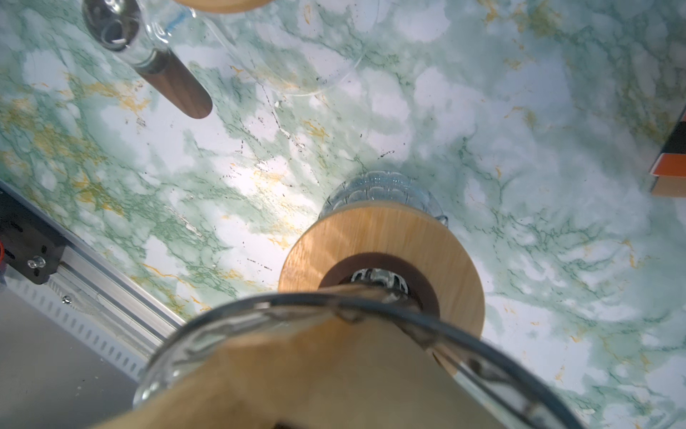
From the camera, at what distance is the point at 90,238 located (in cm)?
26.3

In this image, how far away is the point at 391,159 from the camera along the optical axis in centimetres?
20.2

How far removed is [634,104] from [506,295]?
0.542 feet

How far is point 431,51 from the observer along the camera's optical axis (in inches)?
7.06

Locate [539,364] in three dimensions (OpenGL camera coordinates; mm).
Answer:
(170, -142, -232)

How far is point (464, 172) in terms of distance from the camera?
0.648 ft

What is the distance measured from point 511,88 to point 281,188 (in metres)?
0.201

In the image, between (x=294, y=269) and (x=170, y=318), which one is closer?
(x=294, y=269)

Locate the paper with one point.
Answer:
[296, 371]

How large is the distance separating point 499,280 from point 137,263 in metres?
0.375

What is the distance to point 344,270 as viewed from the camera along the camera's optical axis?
11.2 cm

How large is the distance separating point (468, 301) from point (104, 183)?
1.133ft

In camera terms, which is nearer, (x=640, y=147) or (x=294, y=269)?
(x=294, y=269)

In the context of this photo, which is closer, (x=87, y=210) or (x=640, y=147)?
(x=640, y=147)

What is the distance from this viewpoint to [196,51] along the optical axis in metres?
0.201

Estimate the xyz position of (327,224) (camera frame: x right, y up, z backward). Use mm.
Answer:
(-16, -7, -107)

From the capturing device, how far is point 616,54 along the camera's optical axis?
0.166m

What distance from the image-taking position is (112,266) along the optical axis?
0.269m
